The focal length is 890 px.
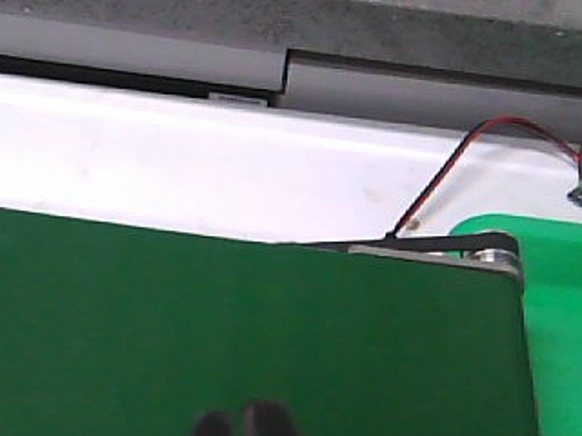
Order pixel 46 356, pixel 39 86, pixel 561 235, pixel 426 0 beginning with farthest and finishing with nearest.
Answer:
pixel 39 86
pixel 426 0
pixel 561 235
pixel 46 356

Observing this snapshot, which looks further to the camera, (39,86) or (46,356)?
(39,86)

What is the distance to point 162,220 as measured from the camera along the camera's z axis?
49.7cm

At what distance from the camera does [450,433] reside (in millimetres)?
343

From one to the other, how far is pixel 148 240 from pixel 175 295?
0.107ft

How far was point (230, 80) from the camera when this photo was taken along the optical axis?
576mm

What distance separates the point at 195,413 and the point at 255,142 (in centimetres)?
24.8

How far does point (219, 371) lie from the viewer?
350 mm

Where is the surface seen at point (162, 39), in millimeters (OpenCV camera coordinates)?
(-80, -111, 554)

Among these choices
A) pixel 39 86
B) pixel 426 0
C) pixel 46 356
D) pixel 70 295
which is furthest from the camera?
pixel 39 86

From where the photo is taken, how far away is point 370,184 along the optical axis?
1.764 feet

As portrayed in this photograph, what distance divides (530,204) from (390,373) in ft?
0.72

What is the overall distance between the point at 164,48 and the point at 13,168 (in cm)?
12.3

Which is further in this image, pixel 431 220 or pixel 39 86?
pixel 39 86

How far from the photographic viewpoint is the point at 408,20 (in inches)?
20.22

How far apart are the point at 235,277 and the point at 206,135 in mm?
186

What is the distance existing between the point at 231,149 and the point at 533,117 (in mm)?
191

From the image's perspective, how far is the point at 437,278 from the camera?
1.305ft

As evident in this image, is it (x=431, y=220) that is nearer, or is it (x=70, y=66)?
(x=431, y=220)

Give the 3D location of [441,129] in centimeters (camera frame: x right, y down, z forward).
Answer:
(9.6, -5.6, 58.3)

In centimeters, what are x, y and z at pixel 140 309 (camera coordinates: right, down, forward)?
(-6.2, 3.8, 36.6)

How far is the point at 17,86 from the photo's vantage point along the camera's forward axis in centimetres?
56.2

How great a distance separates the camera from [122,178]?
516 mm
